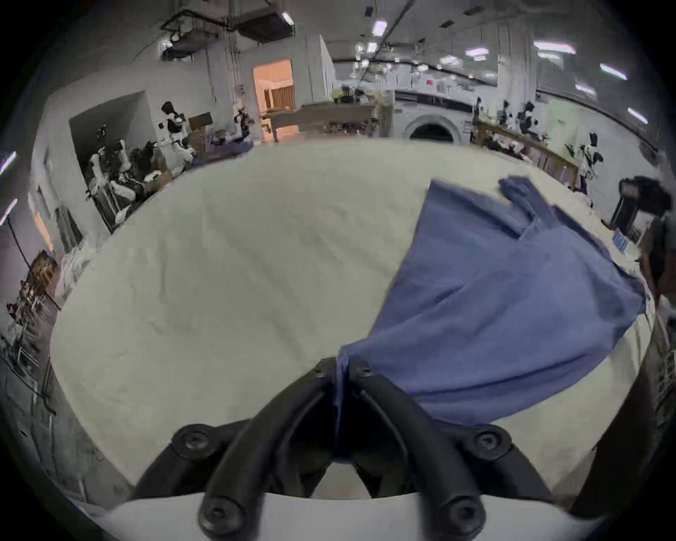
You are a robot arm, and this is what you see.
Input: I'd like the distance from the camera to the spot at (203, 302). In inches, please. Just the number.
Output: 7.0
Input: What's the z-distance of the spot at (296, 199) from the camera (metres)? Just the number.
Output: 0.308
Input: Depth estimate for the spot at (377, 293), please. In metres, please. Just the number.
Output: 0.179
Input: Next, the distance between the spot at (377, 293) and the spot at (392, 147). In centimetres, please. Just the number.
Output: 65.7
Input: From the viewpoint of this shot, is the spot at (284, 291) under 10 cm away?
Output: nope
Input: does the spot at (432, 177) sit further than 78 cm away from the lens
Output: nope
